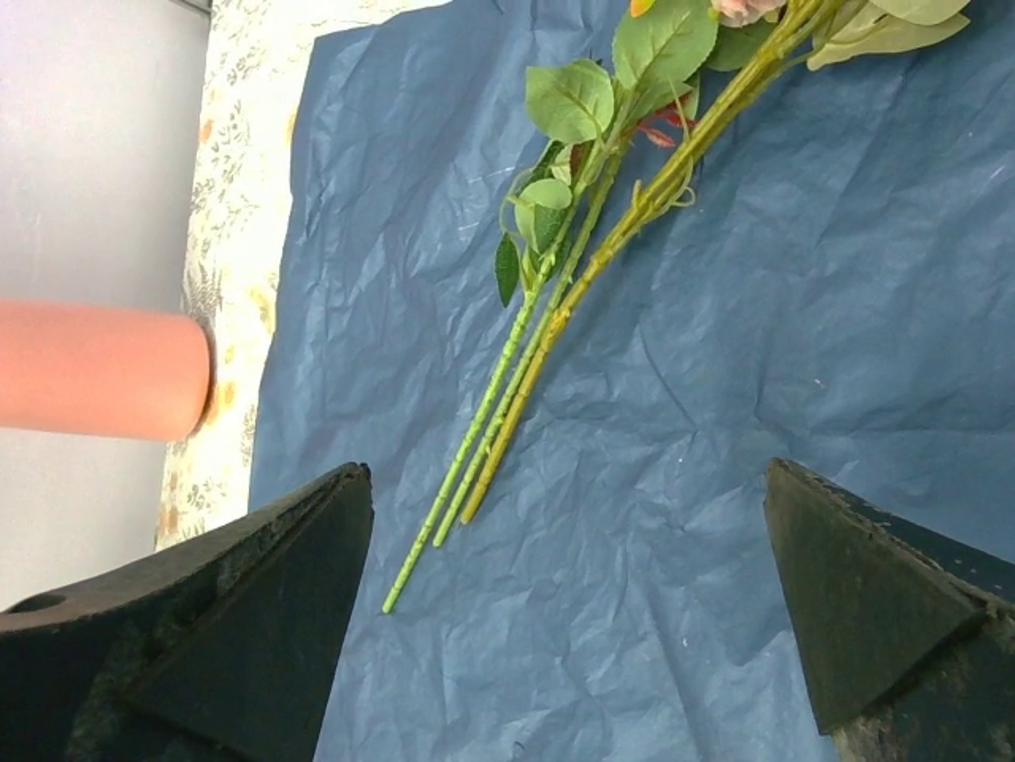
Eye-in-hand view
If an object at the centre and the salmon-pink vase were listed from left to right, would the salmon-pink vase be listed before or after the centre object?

Before.

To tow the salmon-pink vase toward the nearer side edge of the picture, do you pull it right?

No.

